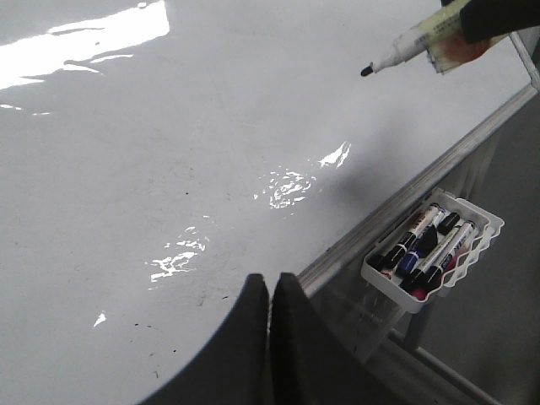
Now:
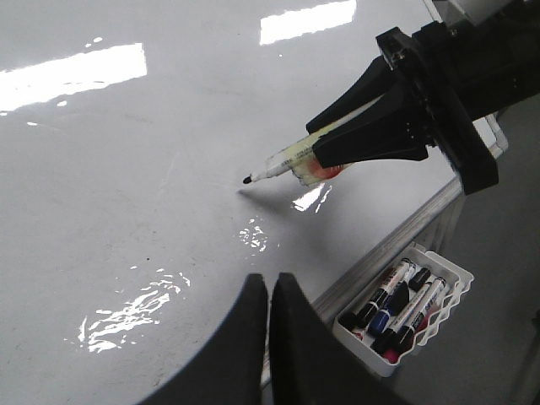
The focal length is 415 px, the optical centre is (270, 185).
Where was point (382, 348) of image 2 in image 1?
[410, 287]
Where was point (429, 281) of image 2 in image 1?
[458, 225]
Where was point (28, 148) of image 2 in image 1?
[71, 88]
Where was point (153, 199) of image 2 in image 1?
[189, 138]
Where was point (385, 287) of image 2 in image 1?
[413, 230]
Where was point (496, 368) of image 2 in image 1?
[525, 316]
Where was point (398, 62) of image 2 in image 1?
moved
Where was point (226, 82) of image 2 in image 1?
[253, 22]
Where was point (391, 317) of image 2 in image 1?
[419, 259]
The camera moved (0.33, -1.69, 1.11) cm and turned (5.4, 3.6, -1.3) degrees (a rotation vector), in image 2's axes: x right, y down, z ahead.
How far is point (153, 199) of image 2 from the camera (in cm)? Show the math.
In image 1: (189, 138)
Lens distortion: small
Without the rotation = (189, 138) rotated by (-5.4, -3.6, 1.3) degrees = (163, 175)
Shift in y = 175 - 199 = -24 px
Pixels from centre = 175 - 185 = -10 px
Depth = (focal length * move down - pixels from centre * move ahead) / shift = (415 * (-1.69) - (-10) * 1.11) / (-24) = (-701.35 - (-11.1)) / (-24) = -690.25 / (-24) = 28.8 cm
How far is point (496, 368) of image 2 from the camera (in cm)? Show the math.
In image 1: (525, 316)
Lens distortion: small
Without the rotation = (525, 316) rotated by (-5.4, -3.6, 1.3) degrees = (495, 360)
Shift in y = 360 - 368 = -8 px, too small to triangulate
Estimated depth ~ 128.7 cm
